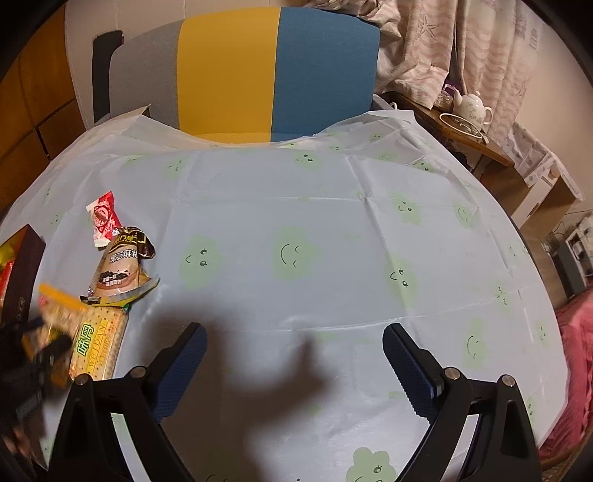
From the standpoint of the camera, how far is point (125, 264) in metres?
0.171

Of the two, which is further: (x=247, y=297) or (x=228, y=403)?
(x=247, y=297)

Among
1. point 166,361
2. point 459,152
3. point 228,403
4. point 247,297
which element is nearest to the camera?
point 166,361

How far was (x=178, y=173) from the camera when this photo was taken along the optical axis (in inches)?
11.82

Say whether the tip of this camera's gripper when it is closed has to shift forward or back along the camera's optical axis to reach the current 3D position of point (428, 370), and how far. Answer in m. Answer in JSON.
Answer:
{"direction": "back", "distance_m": 0.062}

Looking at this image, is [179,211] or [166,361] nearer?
[166,361]

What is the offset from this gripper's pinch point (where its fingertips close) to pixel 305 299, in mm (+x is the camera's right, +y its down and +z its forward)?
(9, 1, 79)

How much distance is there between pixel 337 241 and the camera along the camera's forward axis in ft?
0.822

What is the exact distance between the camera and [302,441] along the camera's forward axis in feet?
0.448

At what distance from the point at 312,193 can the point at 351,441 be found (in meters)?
0.283

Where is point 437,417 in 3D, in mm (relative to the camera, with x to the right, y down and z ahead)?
(42, 47, 45)

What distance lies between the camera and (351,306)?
0.208 metres

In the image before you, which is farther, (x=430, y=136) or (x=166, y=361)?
(x=430, y=136)

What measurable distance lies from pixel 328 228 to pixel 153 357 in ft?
0.750

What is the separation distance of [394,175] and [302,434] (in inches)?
15.05

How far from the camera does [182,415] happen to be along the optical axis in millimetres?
137

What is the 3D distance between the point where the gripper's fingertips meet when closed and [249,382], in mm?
81

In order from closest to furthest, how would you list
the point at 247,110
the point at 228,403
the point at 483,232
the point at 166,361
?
the point at 166,361
the point at 228,403
the point at 483,232
the point at 247,110

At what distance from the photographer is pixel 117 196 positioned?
0.266 meters

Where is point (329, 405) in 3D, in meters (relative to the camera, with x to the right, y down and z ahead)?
(0.029, 0.119, 0.155)

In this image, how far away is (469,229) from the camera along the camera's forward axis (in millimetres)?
291

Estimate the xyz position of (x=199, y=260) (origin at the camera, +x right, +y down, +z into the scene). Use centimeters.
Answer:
(-9.8, 0.1, 22.2)

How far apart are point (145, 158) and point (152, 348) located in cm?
34.7

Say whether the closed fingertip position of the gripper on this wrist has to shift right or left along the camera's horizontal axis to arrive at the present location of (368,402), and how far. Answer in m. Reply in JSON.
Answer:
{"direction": "right", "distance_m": 0.062}

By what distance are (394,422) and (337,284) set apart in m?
0.146

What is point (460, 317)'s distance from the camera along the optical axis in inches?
8.09

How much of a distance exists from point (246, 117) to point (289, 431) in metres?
0.900
